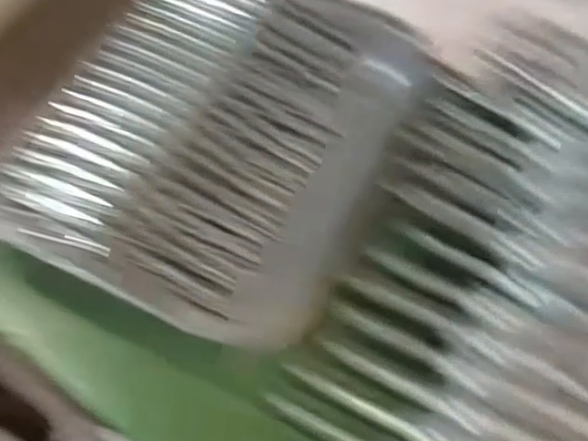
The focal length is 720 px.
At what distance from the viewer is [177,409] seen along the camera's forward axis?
408 mm

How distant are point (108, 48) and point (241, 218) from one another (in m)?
0.133

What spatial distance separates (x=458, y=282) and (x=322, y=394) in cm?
9.5

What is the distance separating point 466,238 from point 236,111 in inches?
6.04

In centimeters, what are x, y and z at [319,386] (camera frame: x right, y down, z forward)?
(1.1, 8.0, 35.2)

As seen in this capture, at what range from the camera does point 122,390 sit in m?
0.409

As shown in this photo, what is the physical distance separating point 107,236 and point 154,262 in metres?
0.030

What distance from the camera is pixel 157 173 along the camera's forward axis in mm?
416

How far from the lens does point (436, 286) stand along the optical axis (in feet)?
1.281

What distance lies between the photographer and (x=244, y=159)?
1.421 feet

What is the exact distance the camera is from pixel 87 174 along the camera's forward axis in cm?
39.7

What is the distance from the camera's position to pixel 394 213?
1.344 feet

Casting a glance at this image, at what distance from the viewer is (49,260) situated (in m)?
0.354

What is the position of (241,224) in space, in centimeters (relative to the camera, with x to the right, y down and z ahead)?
(-3.1, 0.3, 41.3)

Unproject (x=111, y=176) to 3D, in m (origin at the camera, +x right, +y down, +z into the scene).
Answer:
(-0.105, -0.025, 0.404)

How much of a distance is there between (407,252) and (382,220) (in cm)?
2.2

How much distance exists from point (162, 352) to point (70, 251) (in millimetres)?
83

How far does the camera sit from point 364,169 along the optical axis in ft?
1.381
